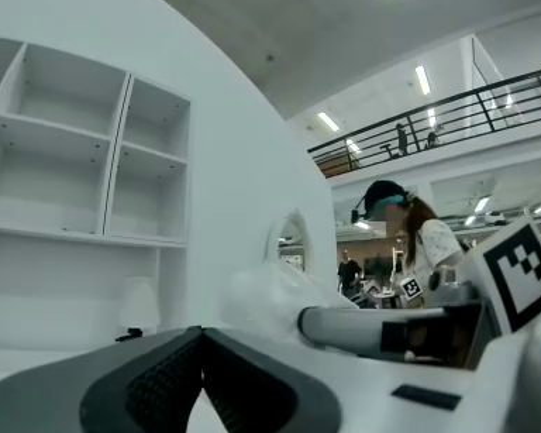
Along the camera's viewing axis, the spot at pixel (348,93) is 4.922 m out.
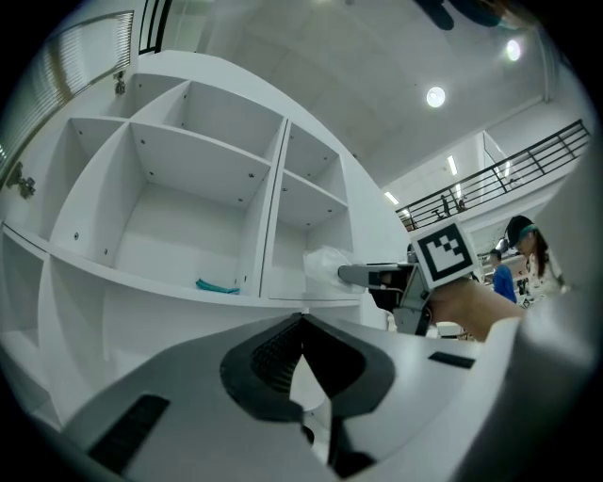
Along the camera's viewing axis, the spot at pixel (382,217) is 1.368 m out.
